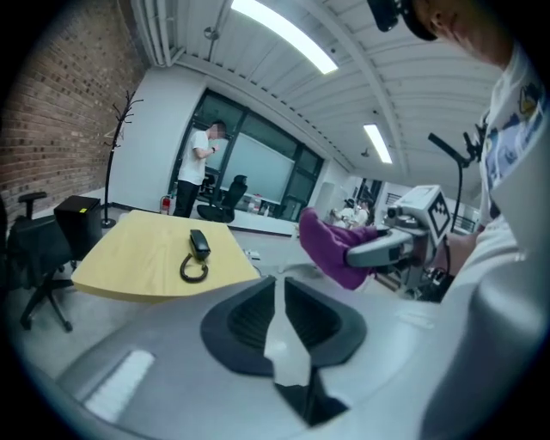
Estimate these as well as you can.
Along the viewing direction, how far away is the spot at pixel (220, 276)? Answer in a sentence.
In camera coordinates, the spot at pixel (220, 276) has a depth of 0.39 m.

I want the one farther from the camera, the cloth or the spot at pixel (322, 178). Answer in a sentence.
Between the cloth and the spot at pixel (322, 178), the more distant from the lens is the spot at pixel (322, 178).

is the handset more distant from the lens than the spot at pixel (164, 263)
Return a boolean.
True

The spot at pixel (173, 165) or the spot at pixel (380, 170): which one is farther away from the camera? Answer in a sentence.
Between the spot at pixel (173, 165) and the spot at pixel (380, 170), the one lying at greater depth is the spot at pixel (380, 170).

